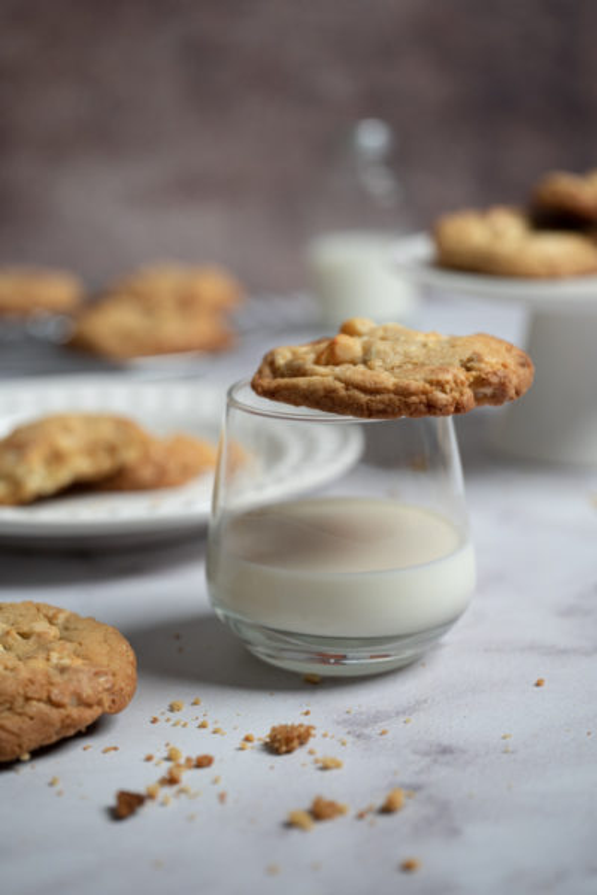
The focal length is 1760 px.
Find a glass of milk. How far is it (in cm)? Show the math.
Position in the image: (336, 537)
Opposite edges: (229, 394), (426, 648)
Apparent size = √((426 − 229)² + (648 − 394)²) = 321 px
Actual size ≈ 10.5 cm
Distance from the camera = focal length × actual size / apparent size = 1760 × 10.5 / 321 = 57.6 cm
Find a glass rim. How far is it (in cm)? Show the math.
Position in the image: (312, 413)
Opposite edges: (226, 402), (449, 422)
Apparent size = √((449 − 226)² + (422 − 402)²) = 224 px
Actual size ≈ 7.1 cm
Distance from the camera = focal length × actual size / apparent size = 1760 × 7.1 / 224 = 55.8 cm
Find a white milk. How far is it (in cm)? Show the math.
Position in the image: (342, 567)
Opposite edges: (208, 564), (473, 570)
Apparent size = √((473 − 208)² + (570 − 564)²) = 265 px
Actual size ≈ 8.5 cm
Distance from the camera = focal length × actual size / apparent size = 1760 × 8.5 / 265 = 56.5 cm
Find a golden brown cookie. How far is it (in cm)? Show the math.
Position in the image: (393, 372)
Opposite edges: (255, 375), (530, 372)
Apparent size = √((530 − 255)² + (375 − 372)²) = 275 px
Actual size ≈ 8.6 cm
Distance from the camera = focal length × actual size / apparent size = 1760 × 8.6 / 275 = 55.0 cm
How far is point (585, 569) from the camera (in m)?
0.683
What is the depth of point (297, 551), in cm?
56.9
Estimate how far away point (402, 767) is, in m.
0.532
